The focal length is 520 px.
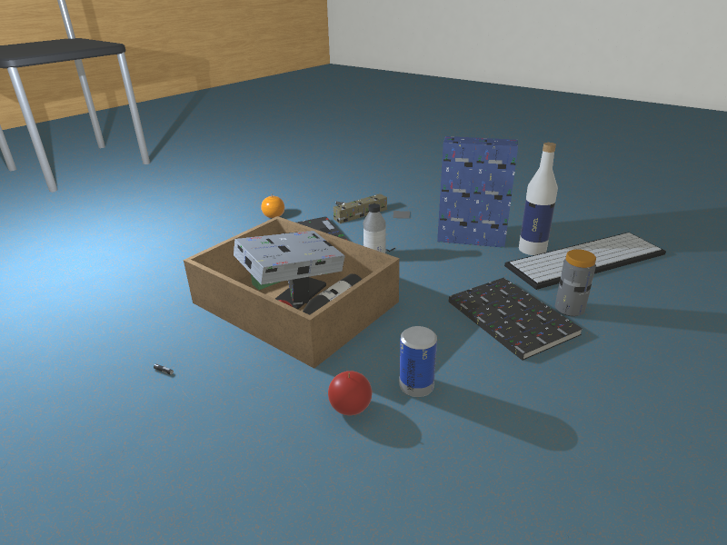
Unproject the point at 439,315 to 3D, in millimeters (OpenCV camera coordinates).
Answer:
(175, 100, 1207)

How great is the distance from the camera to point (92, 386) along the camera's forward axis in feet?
3.355

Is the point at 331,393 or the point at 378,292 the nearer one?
the point at 331,393

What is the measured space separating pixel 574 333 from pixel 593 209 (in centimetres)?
73.5

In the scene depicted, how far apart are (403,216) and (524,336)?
686 millimetres

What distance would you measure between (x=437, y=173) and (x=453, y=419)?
126.7cm

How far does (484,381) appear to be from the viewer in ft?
3.325

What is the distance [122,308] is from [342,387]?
0.654 meters

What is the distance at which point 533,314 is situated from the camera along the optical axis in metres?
1.174

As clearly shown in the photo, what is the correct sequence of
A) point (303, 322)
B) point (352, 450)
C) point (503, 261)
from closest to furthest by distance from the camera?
1. point (352, 450)
2. point (303, 322)
3. point (503, 261)

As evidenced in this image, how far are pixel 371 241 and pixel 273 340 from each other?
426 mm

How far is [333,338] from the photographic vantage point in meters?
1.080

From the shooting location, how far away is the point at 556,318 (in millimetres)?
1161

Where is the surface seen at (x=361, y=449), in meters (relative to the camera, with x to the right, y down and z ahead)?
(-0.004, 0.297, 0.878)

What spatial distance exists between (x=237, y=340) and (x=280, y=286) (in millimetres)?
223

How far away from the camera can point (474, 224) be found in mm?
1473

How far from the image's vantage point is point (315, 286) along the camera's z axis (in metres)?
1.305

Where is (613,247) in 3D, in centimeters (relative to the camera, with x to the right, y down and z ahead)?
(69.0, -6.9, 144.1)

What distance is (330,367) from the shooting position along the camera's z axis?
1.058 meters

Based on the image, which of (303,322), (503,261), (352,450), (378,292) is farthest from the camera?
(503,261)

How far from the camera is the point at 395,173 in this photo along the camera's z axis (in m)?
2.035

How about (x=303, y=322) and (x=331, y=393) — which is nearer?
(x=331, y=393)
